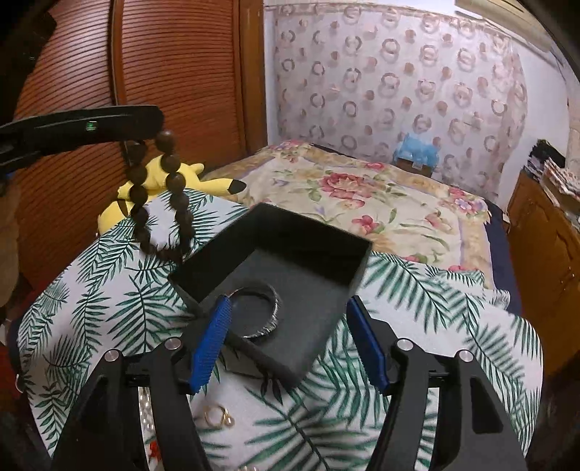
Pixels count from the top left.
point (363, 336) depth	8.7 cm.
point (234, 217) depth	31.8 cm.
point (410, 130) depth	148.7 cm.
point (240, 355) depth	17.1 cm.
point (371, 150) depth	178.1 cm.
